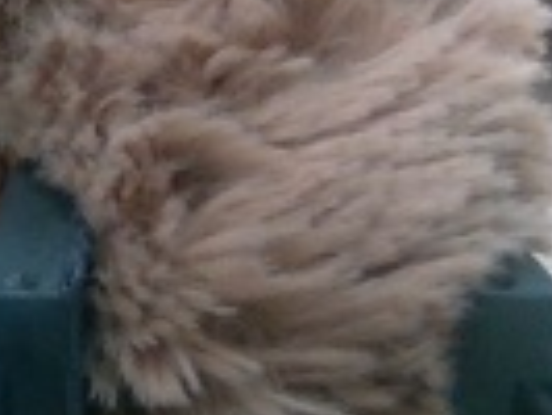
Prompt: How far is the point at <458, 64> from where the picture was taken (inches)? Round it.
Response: The camera is 3 in from the point at <458, 64>.

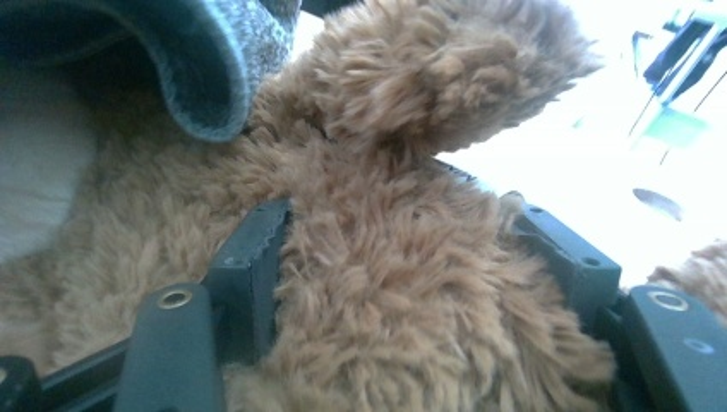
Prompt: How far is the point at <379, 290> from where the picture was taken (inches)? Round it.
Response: The camera is 3 in from the point at <379, 290>.

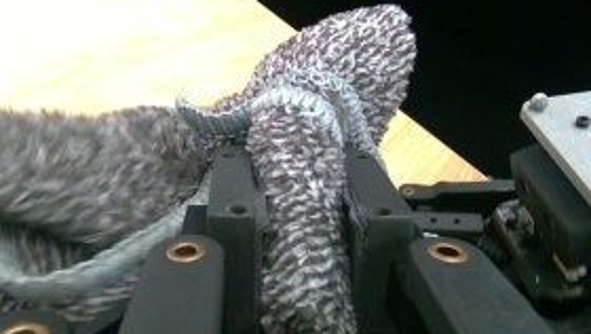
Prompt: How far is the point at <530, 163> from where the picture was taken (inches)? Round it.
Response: The camera is 7 in from the point at <530, 163>.

